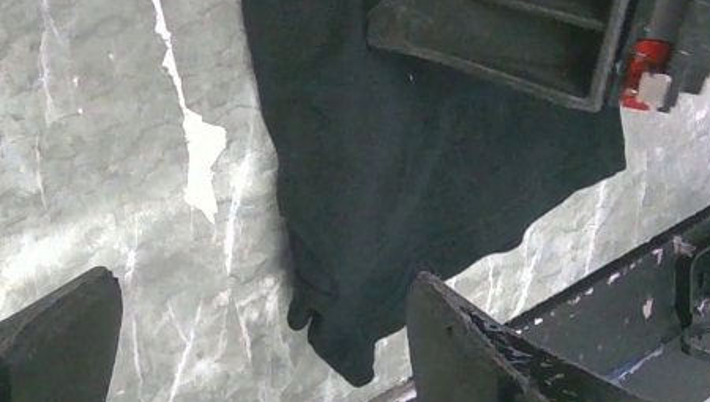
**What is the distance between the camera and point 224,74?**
Looks like 23.0 centimetres.

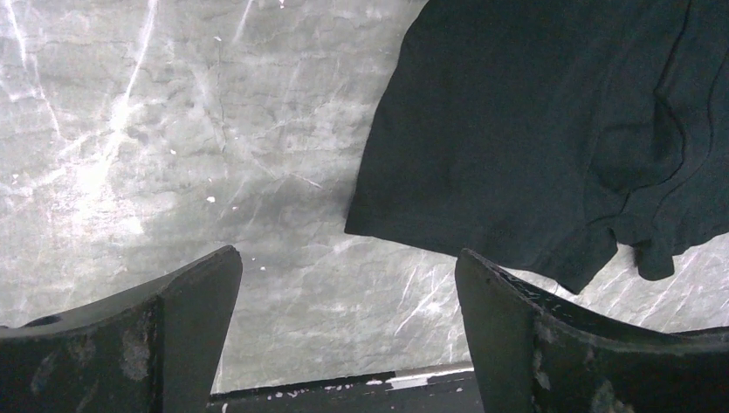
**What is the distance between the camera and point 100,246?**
Looks like 16.3 centimetres.

